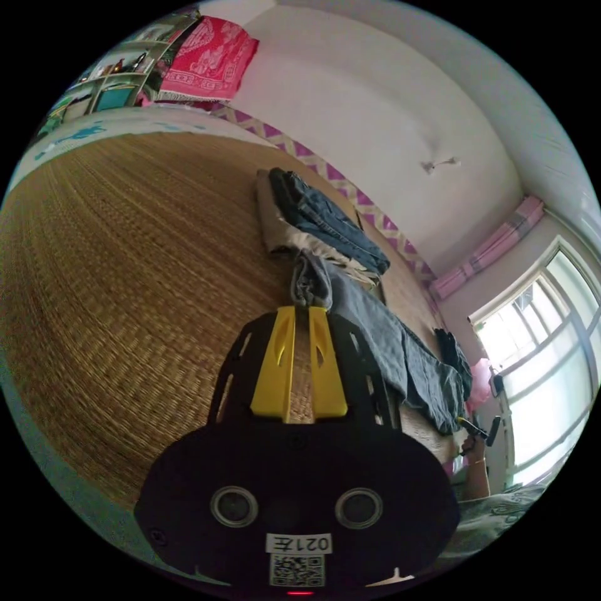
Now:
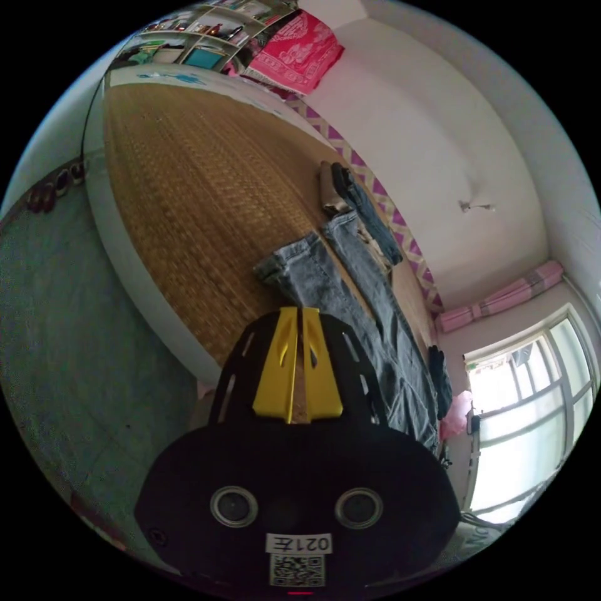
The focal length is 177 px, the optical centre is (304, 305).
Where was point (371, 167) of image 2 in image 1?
[320, 154]
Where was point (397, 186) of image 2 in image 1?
[352, 166]
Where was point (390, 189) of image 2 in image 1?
[347, 172]
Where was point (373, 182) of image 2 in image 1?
[326, 169]
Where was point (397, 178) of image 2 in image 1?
[350, 157]
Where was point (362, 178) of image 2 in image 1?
[314, 168]
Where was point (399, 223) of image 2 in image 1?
[366, 204]
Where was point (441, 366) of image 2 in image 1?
[454, 350]
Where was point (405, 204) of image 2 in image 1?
[367, 183]
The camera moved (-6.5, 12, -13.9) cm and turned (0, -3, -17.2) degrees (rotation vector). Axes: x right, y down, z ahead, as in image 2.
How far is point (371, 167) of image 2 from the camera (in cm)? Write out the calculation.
Match in image 1: (320, 154)
Lens distortion: too large to triangulate
Depth: about 156.5 cm
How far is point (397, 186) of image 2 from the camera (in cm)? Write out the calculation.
Match in image 1: (352, 166)
Lens distortion: too large to triangulate
Depth: about 158.7 cm
